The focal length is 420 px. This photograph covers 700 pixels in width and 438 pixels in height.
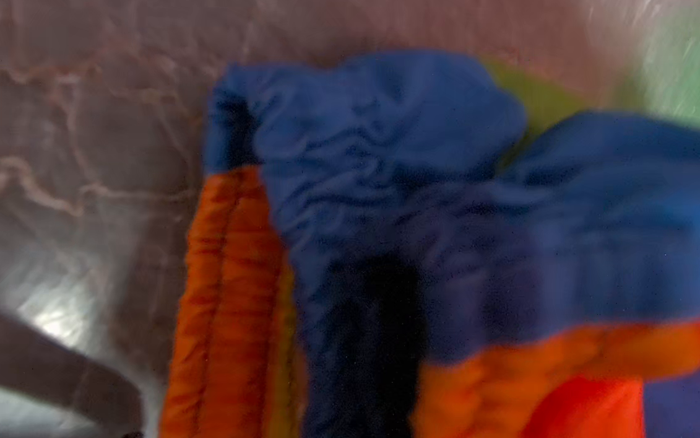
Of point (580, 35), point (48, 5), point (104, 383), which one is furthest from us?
point (580, 35)

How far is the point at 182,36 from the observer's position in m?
0.068

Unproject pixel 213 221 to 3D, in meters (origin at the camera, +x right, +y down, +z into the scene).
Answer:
(-0.027, 0.000, 0.080)

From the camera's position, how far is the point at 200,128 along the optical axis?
7.7 cm

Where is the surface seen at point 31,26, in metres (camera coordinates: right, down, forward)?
(-0.045, -0.025, 0.054)

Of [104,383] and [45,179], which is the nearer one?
[45,179]

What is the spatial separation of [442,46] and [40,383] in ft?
0.388

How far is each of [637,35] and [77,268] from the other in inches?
9.03

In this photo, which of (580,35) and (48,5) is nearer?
(48,5)

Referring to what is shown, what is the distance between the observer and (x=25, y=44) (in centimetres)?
5.4

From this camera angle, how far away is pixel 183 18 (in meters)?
0.068

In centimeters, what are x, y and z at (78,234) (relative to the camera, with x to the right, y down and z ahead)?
(-4.9, 0.3, 6.9)

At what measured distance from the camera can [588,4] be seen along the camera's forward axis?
6.22 inches

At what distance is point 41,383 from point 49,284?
21mm

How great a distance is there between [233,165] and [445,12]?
0.222ft

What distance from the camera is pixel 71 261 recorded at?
0.070m

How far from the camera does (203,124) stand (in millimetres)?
77

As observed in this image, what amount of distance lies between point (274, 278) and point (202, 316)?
1.6 centimetres

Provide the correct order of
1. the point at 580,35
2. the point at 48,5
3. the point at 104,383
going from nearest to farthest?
the point at 48,5
the point at 104,383
the point at 580,35

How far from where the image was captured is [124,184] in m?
0.071

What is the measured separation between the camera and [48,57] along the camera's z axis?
0.057 metres

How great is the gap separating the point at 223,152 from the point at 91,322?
0.041 metres
